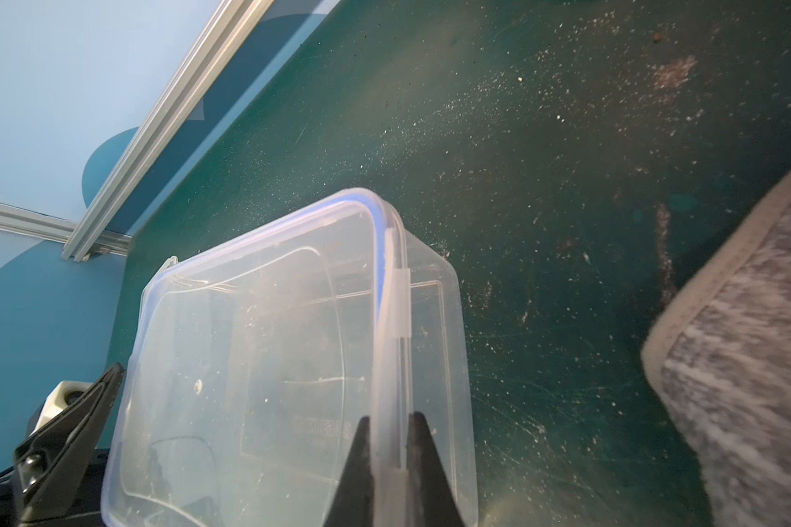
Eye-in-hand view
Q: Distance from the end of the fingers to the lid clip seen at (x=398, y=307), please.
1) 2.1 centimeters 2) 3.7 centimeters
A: 2) 3.7 centimeters
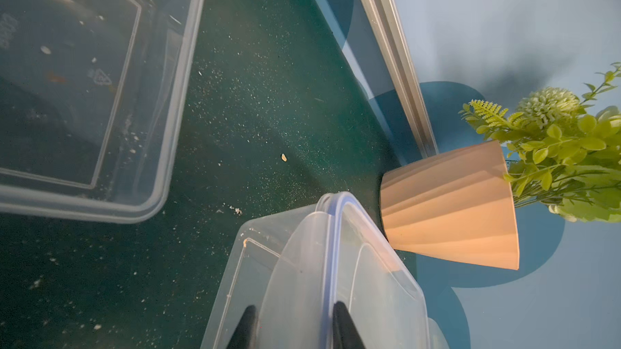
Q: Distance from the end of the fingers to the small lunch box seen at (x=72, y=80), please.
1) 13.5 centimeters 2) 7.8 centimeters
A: 1) 13.5 centimeters
